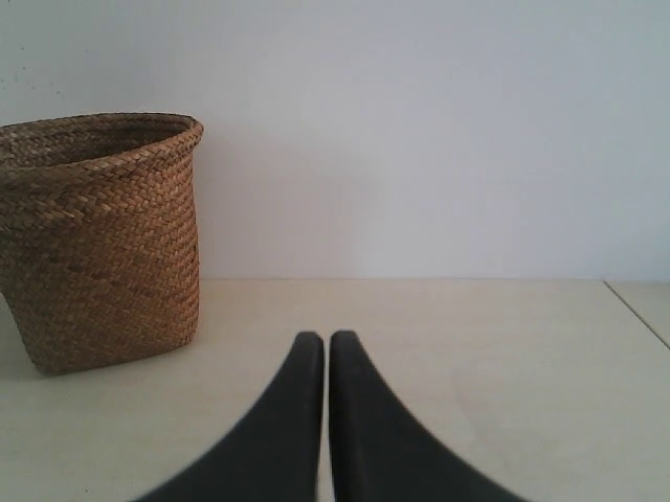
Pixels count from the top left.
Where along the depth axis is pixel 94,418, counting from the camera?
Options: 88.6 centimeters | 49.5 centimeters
49.5 centimeters
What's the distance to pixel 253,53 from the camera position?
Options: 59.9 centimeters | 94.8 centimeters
59.9 centimeters
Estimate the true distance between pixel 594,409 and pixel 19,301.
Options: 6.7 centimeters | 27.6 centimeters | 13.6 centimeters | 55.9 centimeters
55.9 centimeters
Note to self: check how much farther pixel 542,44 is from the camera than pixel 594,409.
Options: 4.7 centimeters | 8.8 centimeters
8.8 centimeters
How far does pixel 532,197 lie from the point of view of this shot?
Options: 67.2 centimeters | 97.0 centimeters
67.2 centimeters
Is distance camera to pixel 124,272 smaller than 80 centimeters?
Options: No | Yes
Yes
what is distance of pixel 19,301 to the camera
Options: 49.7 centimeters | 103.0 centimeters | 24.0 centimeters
49.7 centimeters
